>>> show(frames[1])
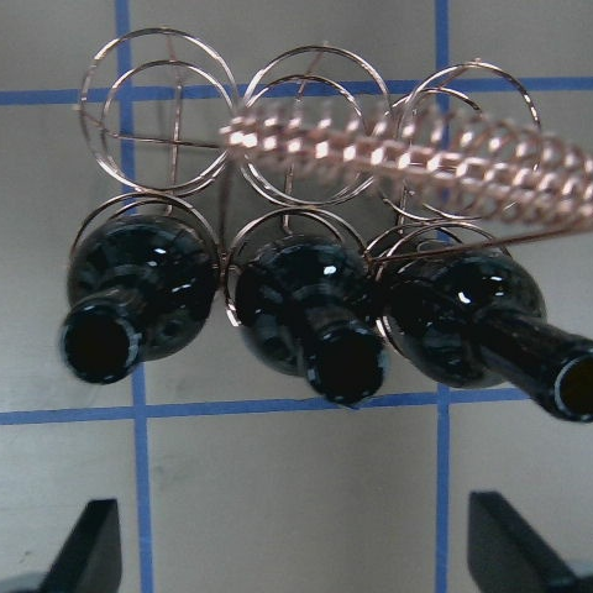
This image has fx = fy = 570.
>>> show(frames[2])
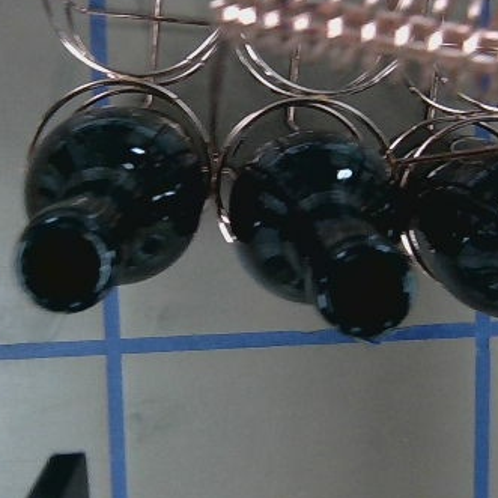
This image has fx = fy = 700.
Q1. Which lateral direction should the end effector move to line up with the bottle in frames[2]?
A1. left

